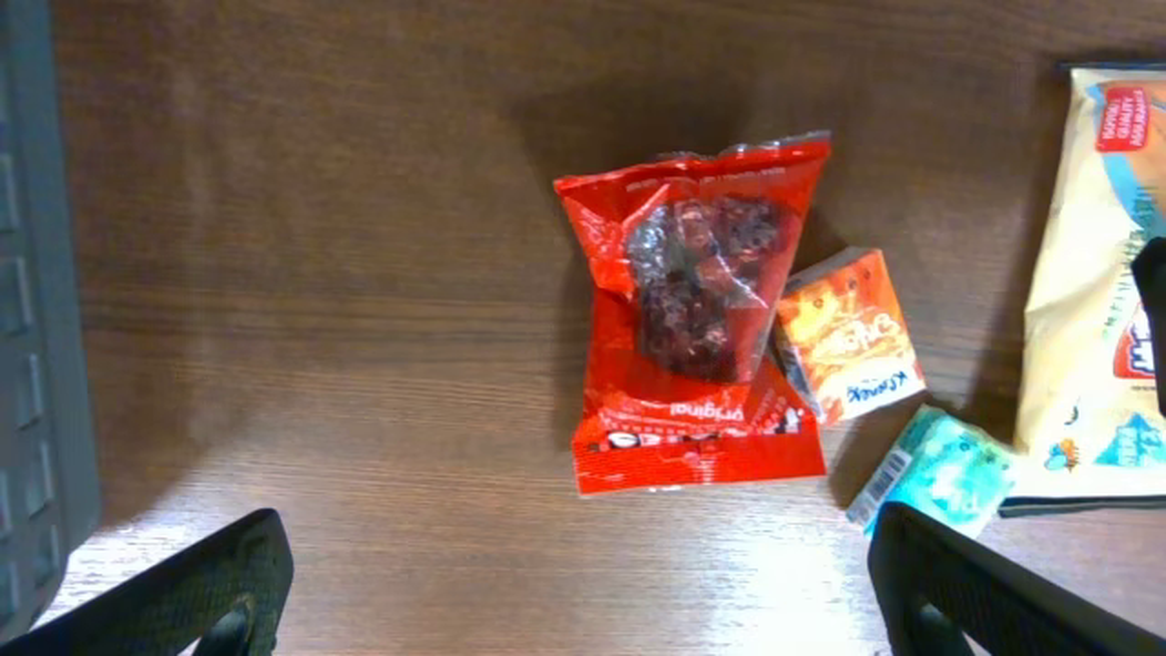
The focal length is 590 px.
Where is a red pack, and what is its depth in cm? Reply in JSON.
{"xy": [685, 221], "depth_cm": 24.0}
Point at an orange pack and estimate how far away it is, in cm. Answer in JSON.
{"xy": [851, 367], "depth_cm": 27.7}
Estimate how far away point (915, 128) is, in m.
0.281
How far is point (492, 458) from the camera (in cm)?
29.9
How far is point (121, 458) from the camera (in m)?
0.281
